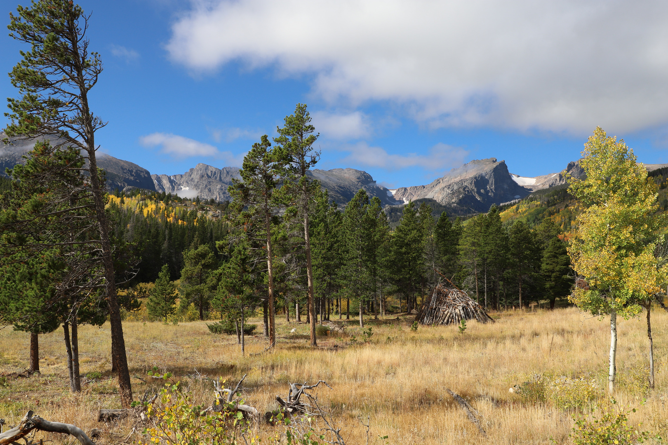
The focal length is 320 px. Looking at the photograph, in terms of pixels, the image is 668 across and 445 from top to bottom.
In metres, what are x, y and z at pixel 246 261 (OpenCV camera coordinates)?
(-5.66, 2.53, 20.88)

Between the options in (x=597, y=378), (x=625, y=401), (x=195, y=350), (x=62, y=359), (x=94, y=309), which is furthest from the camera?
(x=195, y=350)

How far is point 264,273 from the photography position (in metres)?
23.0

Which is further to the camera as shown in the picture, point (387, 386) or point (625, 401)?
point (387, 386)

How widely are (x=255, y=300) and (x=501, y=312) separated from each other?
2957 cm

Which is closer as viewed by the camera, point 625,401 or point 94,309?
point 625,401

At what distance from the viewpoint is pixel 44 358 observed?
1705cm

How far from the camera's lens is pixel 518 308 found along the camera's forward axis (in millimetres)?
43469

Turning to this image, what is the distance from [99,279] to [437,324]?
26.7 meters

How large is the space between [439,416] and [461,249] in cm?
3705

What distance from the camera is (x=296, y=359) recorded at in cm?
1531

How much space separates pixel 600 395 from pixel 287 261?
928 inches

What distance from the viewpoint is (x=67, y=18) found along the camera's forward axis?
30.9 feet

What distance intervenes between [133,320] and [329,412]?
138 feet

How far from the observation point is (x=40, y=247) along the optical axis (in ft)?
30.0

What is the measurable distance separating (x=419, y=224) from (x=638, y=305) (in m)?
35.5

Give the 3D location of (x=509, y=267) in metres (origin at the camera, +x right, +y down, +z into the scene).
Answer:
(22.58, 5.76, 41.44)

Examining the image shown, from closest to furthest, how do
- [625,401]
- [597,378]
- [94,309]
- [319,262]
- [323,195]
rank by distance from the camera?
1. [625,401]
2. [597,378]
3. [94,309]
4. [319,262]
5. [323,195]

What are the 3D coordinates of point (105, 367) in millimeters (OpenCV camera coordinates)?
(-11355, 7211, 16016)

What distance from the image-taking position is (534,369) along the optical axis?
11930mm

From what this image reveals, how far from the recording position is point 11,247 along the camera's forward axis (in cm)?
973

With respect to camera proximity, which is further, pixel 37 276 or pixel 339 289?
pixel 339 289

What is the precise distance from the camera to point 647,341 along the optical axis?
1510 cm
